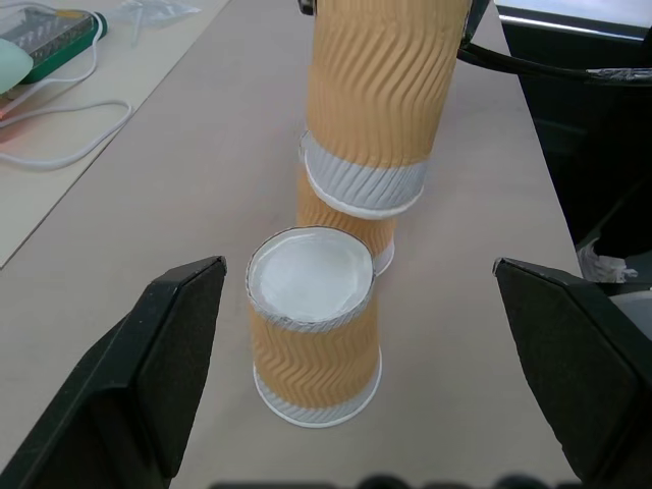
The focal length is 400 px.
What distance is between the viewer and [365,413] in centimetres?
20.1

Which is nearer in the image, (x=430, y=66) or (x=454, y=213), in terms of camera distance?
(x=430, y=66)

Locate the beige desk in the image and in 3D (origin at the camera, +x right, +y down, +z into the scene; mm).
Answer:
[131, 224], at (-144, -16, 294)

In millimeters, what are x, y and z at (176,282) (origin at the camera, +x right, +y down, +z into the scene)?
(-29, 7, 76)

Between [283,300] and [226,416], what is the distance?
96 millimetres

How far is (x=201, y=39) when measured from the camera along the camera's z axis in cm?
50.1

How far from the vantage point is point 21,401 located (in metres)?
0.21

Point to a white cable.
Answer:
(53, 164)

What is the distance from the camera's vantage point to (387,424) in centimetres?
19.7

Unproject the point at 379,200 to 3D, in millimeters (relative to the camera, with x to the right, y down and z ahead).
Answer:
(21, -19, 162)

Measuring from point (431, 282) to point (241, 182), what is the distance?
0.17 metres

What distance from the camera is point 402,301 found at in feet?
0.80

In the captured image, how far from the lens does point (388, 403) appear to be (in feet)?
0.67

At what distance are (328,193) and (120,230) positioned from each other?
0.643 feet

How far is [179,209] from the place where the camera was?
303mm

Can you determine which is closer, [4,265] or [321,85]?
[321,85]

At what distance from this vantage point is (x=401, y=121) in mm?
143

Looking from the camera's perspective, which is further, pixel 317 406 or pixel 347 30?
pixel 317 406

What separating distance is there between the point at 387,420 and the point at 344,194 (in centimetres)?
11.6
